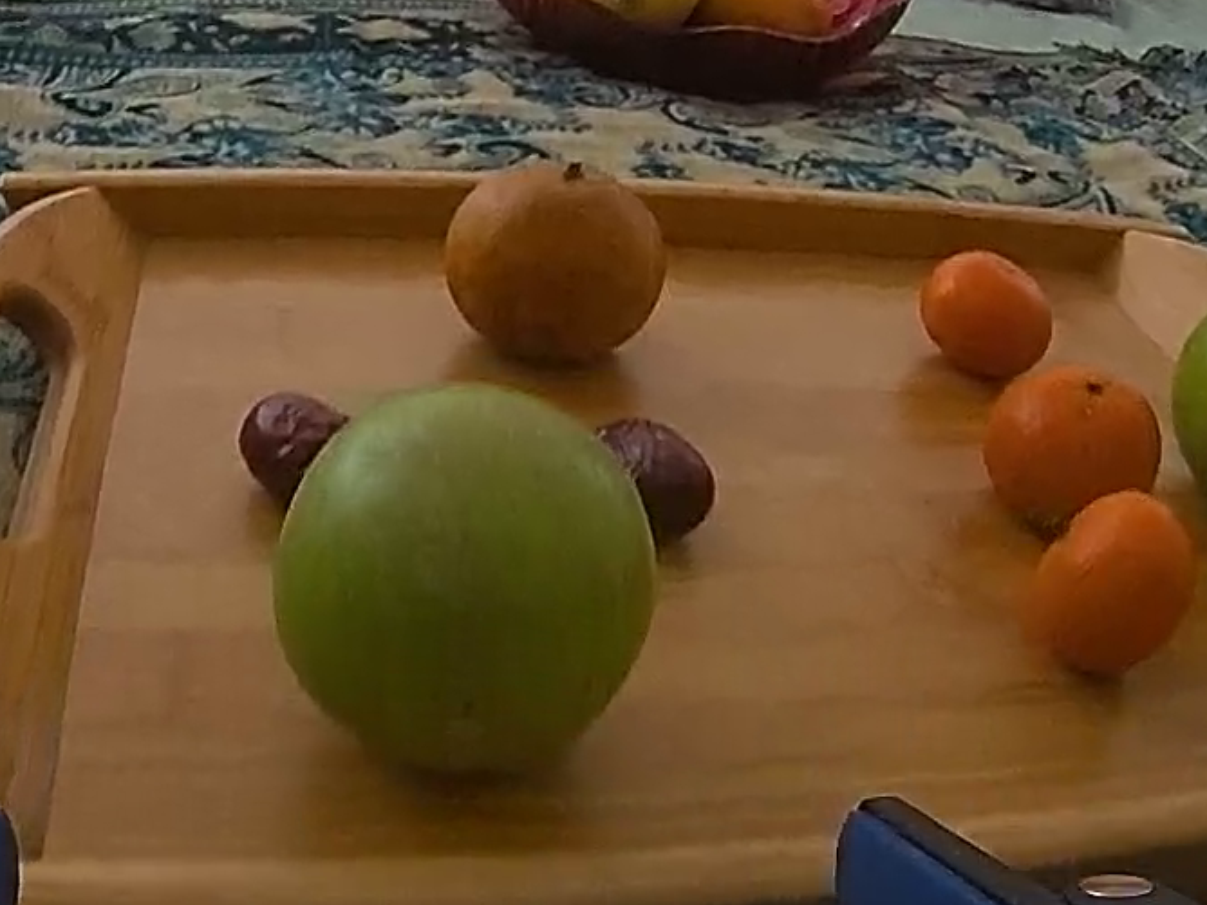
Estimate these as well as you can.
Query: Compared with 20 millimetres, is the large green fruit near column 467, row 578 wider? Answer yes or no.
Result: yes
Query: For the large green fruit near column 467, row 578 to reach the brown round fruit near column 555, row 261, which vertical direction in the image does it need to move?
Result: up
Query: Does the brown round fruit near column 555, row 261 have a width larger than 25 millimetres? Answer yes or no.
Result: yes
Query: The red bowl near column 640, row 56 is fixed in place. Closer to the camera or farther from it: which way does the large green fruit near column 467, row 578 have to go to reach it?
Result: farther
Query: Camera directions only: what left/right, up/down and forward/back move takes the brown round fruit near column 555, row 261 to the red bowl near column 640, row 56?
Result: 59 millimetres right; 129 millimetres up; 244 millimetres forward
